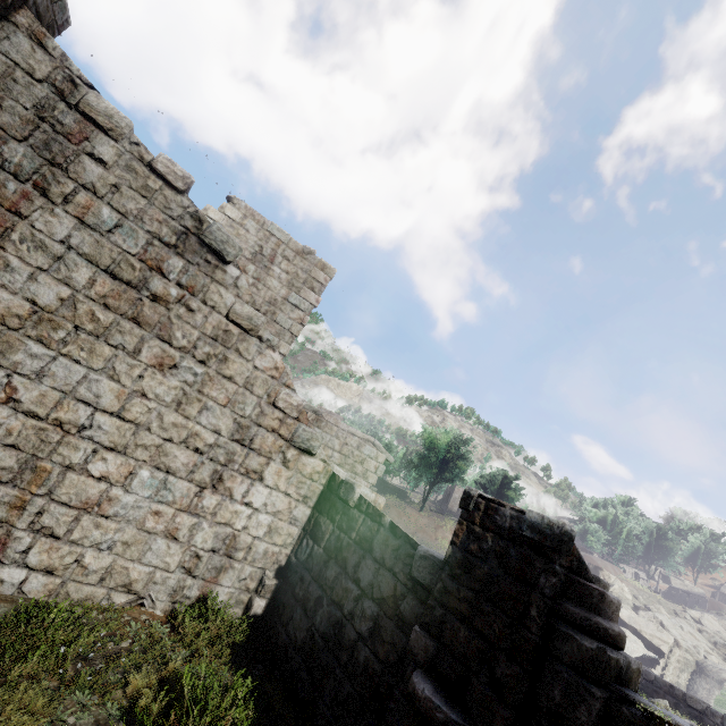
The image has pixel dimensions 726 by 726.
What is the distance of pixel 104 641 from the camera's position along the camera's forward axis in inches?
198

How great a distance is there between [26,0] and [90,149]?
2.14m

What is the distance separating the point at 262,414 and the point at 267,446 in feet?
2.14

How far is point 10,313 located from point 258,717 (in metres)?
6.63

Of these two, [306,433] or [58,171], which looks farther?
[306,433]

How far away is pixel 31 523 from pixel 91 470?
3.21ft

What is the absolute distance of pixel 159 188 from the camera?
6.30 m

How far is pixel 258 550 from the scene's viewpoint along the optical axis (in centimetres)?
721

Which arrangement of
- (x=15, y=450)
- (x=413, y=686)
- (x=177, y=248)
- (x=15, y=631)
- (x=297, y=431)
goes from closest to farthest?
1. (x=413, y=686)
2. (x=15, y=631)
3. (x=15, y=450)
4. (x=177, y=248)
5. (x=297, y=431)

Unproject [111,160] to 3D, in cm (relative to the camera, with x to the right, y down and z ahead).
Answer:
(-411, -331, 593)

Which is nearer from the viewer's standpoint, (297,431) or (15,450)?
(15,450)

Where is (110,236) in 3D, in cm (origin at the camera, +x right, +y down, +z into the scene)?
(-410, -206, 590)

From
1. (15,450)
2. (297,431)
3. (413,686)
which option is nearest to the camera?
(413,686)

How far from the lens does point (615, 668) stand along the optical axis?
3270 millimetres

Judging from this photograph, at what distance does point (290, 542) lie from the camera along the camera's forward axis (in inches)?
300

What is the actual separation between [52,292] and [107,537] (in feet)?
12.9

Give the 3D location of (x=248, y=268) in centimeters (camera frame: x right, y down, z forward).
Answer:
(-375, -312, 1195)

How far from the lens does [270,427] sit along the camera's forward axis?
7352 millimetres

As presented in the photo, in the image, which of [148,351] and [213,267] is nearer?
[148,351]

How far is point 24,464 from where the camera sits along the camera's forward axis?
5.29m

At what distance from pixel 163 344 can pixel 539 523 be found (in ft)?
20.4

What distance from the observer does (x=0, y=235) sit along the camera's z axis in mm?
5188

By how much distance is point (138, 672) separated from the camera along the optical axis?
4832mm
